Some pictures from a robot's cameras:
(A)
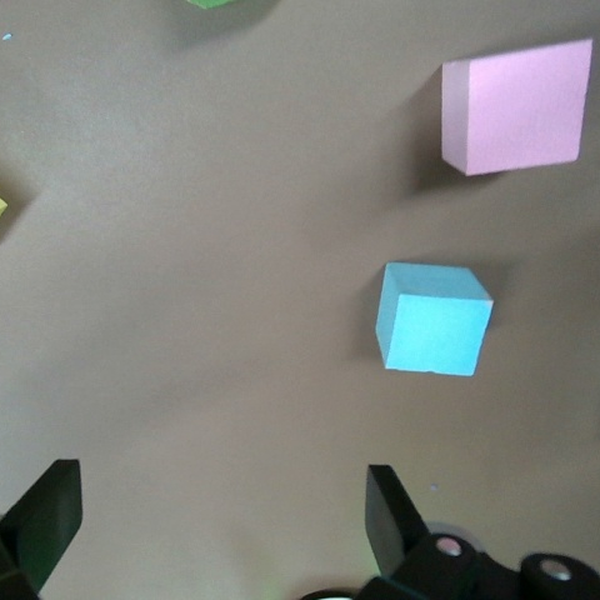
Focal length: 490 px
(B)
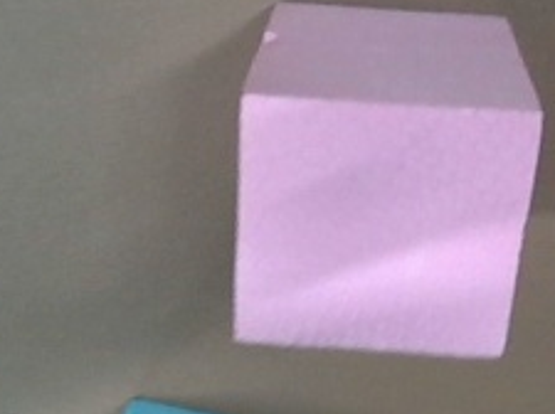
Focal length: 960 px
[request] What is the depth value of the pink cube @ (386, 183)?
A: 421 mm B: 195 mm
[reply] B: 195 mm
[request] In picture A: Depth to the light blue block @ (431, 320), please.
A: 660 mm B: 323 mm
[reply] B: 323 mm
